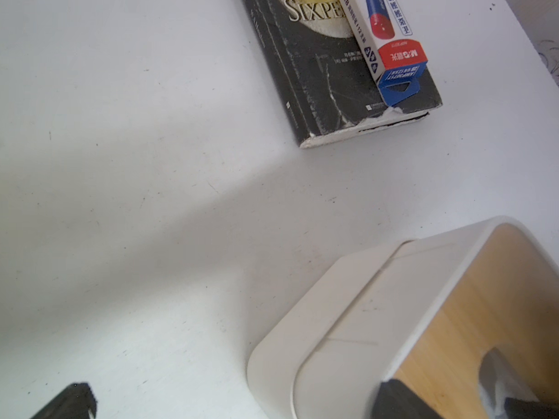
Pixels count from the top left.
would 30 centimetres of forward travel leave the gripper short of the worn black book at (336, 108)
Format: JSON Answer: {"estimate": false}
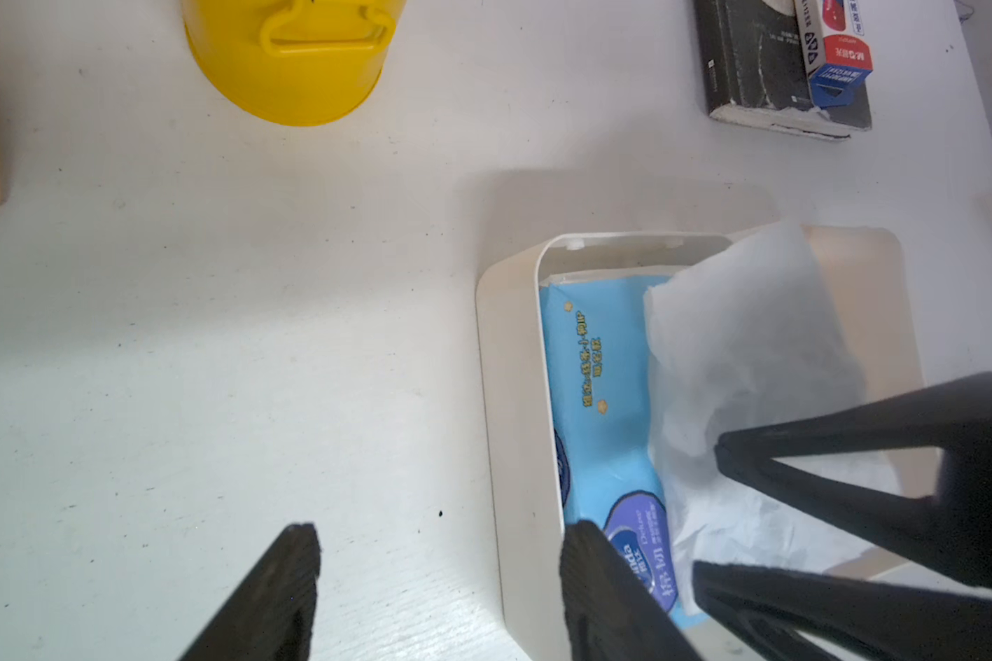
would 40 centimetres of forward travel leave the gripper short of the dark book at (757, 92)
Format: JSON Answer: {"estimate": false}
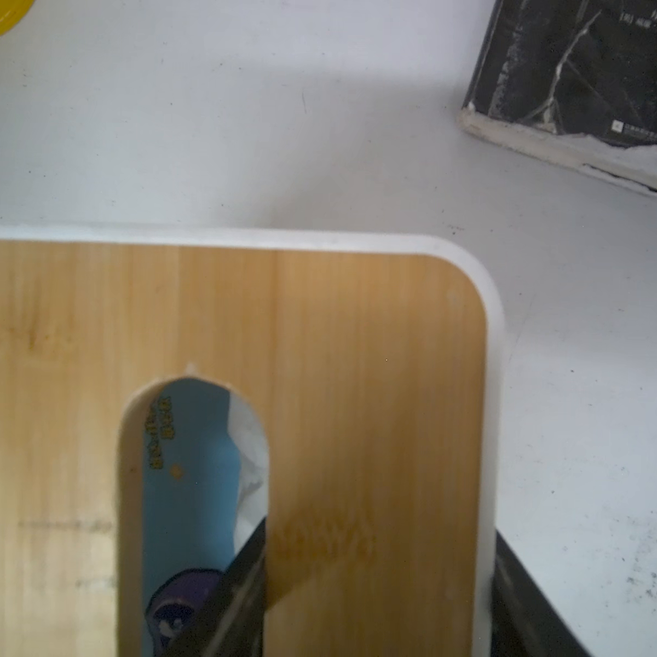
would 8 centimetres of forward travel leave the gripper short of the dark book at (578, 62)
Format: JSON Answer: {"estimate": true}
